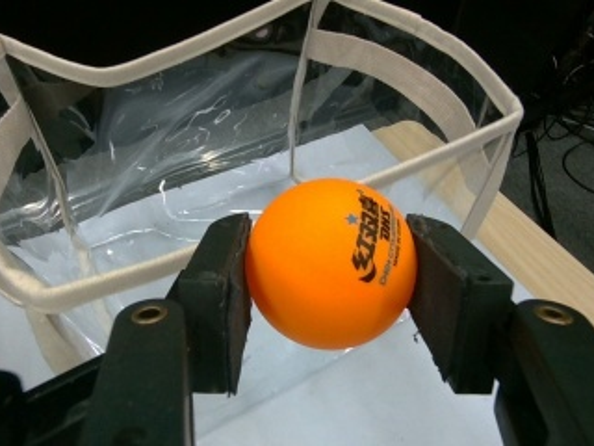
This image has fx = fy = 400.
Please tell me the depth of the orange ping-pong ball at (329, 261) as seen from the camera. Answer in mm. I'd say 69 millimeters.
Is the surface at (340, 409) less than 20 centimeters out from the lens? no
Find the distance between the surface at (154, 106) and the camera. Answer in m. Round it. 0.27 meters from the camera.
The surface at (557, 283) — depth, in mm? Estimated at 414 millimeters.
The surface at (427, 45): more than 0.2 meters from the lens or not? yes
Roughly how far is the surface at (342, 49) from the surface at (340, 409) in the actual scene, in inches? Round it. Estimated: 11 inches.
